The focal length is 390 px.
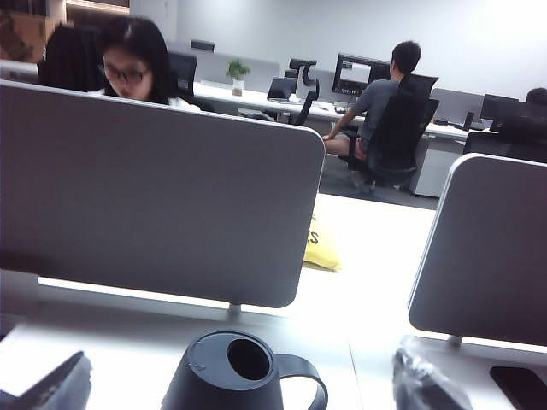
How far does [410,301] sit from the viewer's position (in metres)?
0.674

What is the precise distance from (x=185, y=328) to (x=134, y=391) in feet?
0.456

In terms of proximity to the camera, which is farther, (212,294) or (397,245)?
(397,245)

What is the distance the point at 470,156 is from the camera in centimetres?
58.4

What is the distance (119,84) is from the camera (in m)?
1.200

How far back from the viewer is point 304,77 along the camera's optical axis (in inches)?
101.36

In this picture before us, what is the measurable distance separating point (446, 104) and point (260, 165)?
3.782 meters

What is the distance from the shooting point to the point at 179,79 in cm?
142.7

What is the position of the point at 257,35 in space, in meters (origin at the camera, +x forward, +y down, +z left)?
(4.416, -1.908, 0.236)

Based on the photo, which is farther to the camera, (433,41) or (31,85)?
(433,41)

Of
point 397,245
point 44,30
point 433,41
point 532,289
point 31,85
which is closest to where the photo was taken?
point 31,85

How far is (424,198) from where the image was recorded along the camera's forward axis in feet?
12.432

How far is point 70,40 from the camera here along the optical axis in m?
2.369

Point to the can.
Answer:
(214, 379)

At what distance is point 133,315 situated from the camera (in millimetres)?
657

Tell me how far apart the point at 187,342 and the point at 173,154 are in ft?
0.968

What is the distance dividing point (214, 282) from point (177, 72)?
1014 mm

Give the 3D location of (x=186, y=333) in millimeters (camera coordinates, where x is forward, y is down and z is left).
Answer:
(634, 211, 149)

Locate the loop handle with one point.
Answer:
[308, 379]
